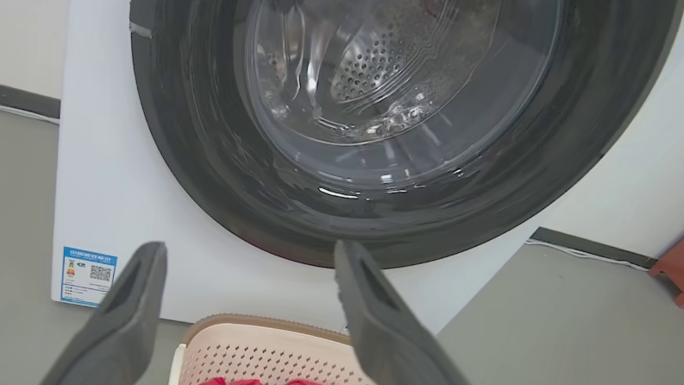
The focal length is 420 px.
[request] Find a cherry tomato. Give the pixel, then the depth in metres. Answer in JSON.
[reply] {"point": null, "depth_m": null}
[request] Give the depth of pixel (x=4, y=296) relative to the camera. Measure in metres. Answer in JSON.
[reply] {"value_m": 0.503}
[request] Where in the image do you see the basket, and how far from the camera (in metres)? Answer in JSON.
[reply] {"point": [260, 351], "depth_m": 0.528}
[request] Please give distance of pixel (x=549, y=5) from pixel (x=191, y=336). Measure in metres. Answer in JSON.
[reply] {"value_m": 0.487}
